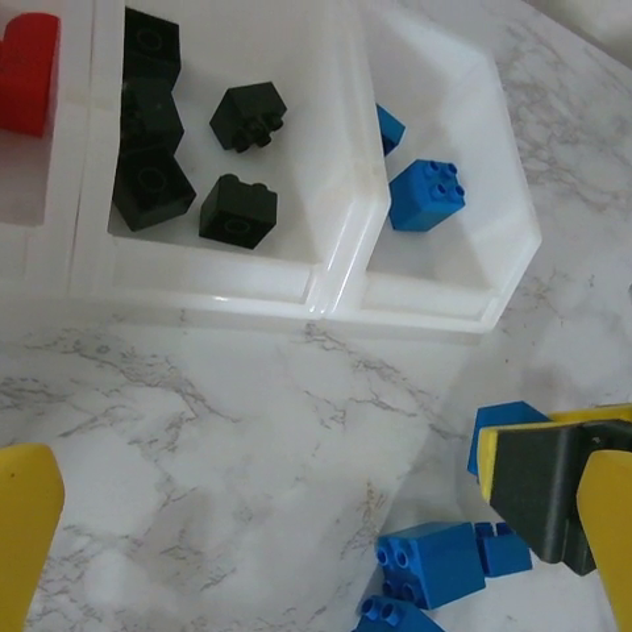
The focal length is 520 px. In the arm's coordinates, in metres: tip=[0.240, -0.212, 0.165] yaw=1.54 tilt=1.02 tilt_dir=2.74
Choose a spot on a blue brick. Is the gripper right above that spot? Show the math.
Blue brick: at (504, 553)
Where the gripper would land: (133, 503)
Gap right in the picture ≈ 0.184 m
Gap up in the picture ≈ -0.019 m
Picture right, in the arm's axes = (cos(yaw), sin(yaw)) = (cos(1.54), sin(1.54)) = (0.031, 1.000)
Picture up, in the arm's axes = (-sin(yaw), cos(yaw)) = (-1.000, 0.031)
Move = gap right * picture right + gap up * picture up = 0.184 * (0.031, 1.000) + (-0.019) * (-1.000, 0.031) = (0.025, 0.183) m
New position = tip + move = (0.240, -0.212) + (0.025, 0.183) = (0.265, -0.029) m
Distance to move = sqrt(0.025^2 + 0.183^2) = 0.185 m
Lined up (within 0.02 m)? 0.185 >= 0.02, so no
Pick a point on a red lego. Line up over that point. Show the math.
Red lego: at (19, 69)
Where the gripper would land: (133, 503)
Gap right in the picture ≈ -0.082 m
Gap up in the picture ≈ 0.174 m
Picture right, in the arm's axes = (cos(yaw), sin(yaw)) = (cos(1.54), sin(1.54)) = (0.031, 1.000)
Picture up, in the arm's axes = (-sin(yaw), cos(yaw)) = (-1.000, 0.031)
Move = gap right * picture right + gap up * picture up = -0.082 * (0.031, 1.000) + 0.174 * (-1.000, 0.031) = (-0.177, -0.077) m
New position = tip + move = (0.240, -0.212) + (-0.177, -0.077) = (0.063, -0.289) m
Distance to move = sqrt((-0.177)^2 + (-0.077)^2) = 0.193 m
Lined up before moving (within 0.02 m)? 0.193 >= 0.02, so no
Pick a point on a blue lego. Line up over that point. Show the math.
Blue lego: at (431, 562)
Where the gripper would land: (133, 503)
Gap right in the picture ≈ 0.134 m
Gap up in the picture ≈ -0.023 m
Picture right, in the arm's axes = (cos(yaw), sin(yaw)) = (cos(1.54), sin(1.54)) = (0.031, 1.000)
Picture up, in the arm's axes = (-sin(yaw), cos(yaw)) = (-1.000, 0.031)
Move = gap right * picture right + gap up * picture up = 0.134 * (0.031, 1.000) + (-0.023) * (-1.000, 0.031) = (0.027, 0.133) m
New position = tip + move = (0.240, -0.212) + (0.027, 0.133) = (0.267, -0.079) m
Distance to move = sqrt(0.027^2 + 0.133^2) = 0.136 m
Lined up before moving (within 0.02 m)? 0.136 >= 0.02, so no
